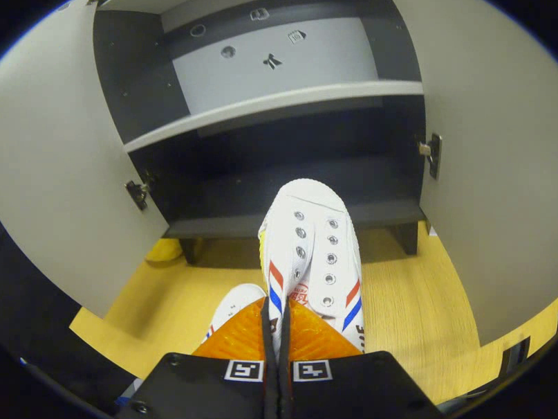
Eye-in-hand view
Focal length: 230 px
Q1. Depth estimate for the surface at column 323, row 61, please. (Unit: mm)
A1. 382

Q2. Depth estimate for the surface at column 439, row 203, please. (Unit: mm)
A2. 212

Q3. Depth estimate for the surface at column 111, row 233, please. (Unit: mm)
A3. 263

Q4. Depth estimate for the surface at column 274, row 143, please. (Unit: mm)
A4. 512

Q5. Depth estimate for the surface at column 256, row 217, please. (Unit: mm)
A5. 350

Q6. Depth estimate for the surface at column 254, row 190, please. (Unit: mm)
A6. 433

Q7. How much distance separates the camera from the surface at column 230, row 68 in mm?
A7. 409

